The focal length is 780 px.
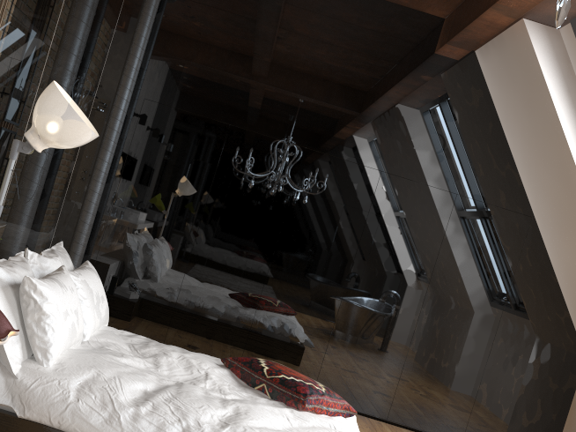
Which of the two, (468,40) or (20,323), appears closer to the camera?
(20,323)

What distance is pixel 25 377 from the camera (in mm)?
3296

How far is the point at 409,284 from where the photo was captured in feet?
21.7

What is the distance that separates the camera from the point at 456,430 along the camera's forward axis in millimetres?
6645

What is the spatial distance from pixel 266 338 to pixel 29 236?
2390 mm

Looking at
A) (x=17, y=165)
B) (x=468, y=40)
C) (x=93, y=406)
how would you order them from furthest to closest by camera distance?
(x=468, y=40), (x=17, y=165), (x=93, y=406)

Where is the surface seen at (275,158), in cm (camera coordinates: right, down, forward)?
(-11, -48, 654)

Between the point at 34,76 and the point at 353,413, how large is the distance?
252 cm

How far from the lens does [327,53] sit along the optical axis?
6.57 metres

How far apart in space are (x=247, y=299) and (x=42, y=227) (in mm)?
2001

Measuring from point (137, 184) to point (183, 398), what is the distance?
316cm

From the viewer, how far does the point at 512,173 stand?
6.67m

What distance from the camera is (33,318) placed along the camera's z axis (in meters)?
3.40

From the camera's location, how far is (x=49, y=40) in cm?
411

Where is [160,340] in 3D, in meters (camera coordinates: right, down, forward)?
(-1.07, 1.05, 6.48)

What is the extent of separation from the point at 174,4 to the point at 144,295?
7.99 feet

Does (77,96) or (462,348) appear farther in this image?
(462,348)

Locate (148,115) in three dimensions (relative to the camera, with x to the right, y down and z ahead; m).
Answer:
(-1.17, -0.83, 6.47)

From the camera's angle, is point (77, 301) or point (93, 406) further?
point (77, 301)

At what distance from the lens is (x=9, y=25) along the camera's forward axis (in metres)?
3.45

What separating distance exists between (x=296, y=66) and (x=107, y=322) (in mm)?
2844

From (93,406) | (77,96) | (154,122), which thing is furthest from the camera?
(154,122)

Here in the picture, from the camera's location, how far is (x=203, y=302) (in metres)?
6.51
